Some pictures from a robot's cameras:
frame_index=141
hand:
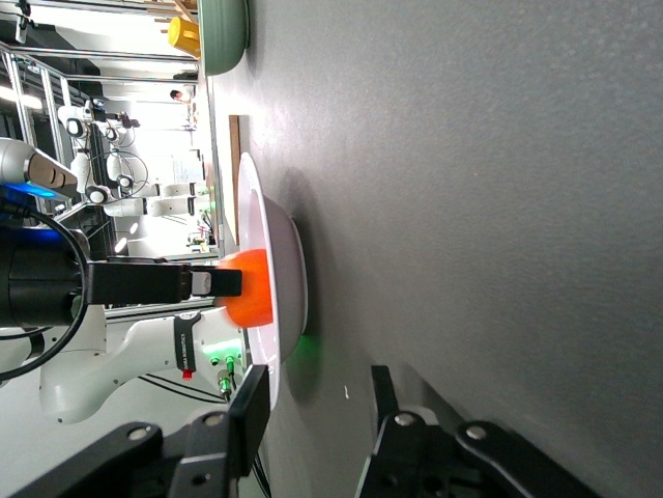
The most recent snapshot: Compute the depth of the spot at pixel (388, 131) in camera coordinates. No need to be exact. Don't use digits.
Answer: sixteen centimetres
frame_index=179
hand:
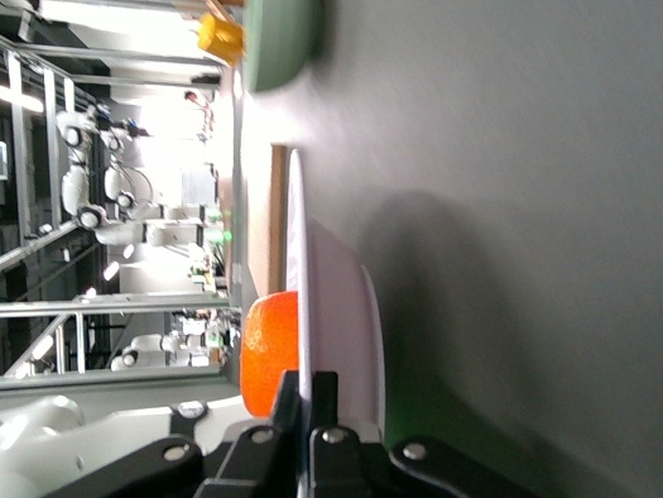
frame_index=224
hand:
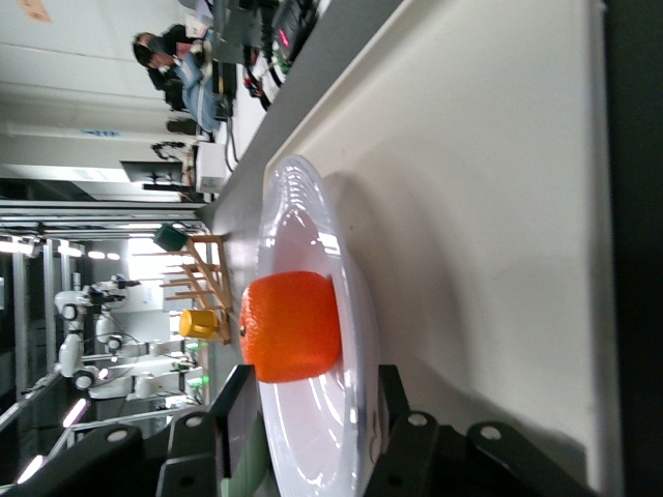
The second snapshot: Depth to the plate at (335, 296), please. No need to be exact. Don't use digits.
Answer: eighteen centimetres
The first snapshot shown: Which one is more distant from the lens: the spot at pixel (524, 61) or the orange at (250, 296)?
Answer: the orange at (250, 296)
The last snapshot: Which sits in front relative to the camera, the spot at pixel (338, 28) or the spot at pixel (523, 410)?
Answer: the spot at pixel (523, 410)
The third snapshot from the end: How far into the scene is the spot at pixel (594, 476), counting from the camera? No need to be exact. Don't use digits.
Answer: eight centimetres
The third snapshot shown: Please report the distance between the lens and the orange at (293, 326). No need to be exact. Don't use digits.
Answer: twenty-three centimetres
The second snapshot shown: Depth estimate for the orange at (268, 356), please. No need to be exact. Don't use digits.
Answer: twenty-two centimetres
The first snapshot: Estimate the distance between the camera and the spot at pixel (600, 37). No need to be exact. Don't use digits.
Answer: eight centimetres
